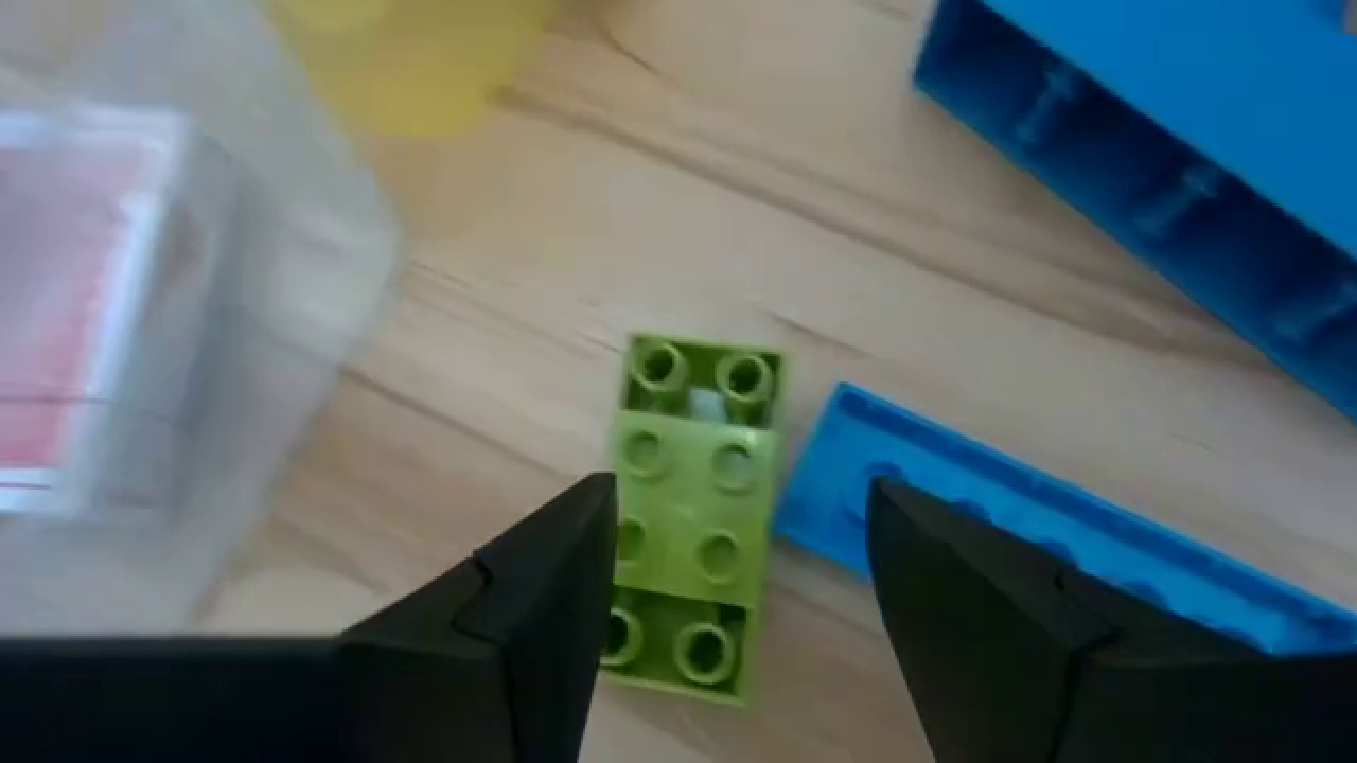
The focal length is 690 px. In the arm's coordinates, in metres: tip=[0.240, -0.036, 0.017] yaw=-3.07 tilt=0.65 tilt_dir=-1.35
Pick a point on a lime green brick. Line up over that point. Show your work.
Lime green brick: at (694, 516)
Where the gripper would land: (747, 507)
Error right in the picture ≈ -0.008 m
Error up in the picture ≈ -0.001 m
Picture right, in the arm's axes = (cos(yaw), sin(yaw)) = (cos(-3.07), sin(-3.07)) = (-0.997, -0.072)
Picture up, in the arm's axes = (-sin(yaw), cos(yaw)) = (0.072, -0.997)
Move = error right × picture right + error up × picture up = -0.008 × (-0.997, -0.072) + (-0.001) × (0.072, -0.997) = (0.008, 0.002) m
New position = tip + move = (0.240, -0.036) + (0.008, 0.002) = (0.248, -0.034) m
Length of the move = √(0.008² + 0.002²) = 0.008 m
Lined up before moving (within 0.02 m)? 0.008 < 0.02, so yes
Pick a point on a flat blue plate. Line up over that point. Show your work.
Flat blue plate: at (1023, 497)
Where the gripper would land: (747, 507)
Error right in the picture ≈ 0.052 m
Error up in the picture ≈ 0.004 m
Picture right, in the arm's axes = (cos(yaw), sin(yaw)) = (cos(-3.07), sin(-3.07)) = (-0.997, -0.072)
Picture up, in the arm's axes = (-sin(yaw), cos(yaw)) = (0.072, -0.997)
Move = error right × picture right + error up × picture up = 0.052 × (-0.997, -0.072) + 0.004 × (0.072, -0.997) = (-0.052, -0.008) m
New position = tip + move = (0.240, -0.036) + (-0.052, -0.008) = (0.188, -0.044) m
Length of the move = √((-0.052)² + (-0.008)²) = 0.053 m
Lined up before moving (within 0.02 m)? 0.053 ≥ 0.02, so no
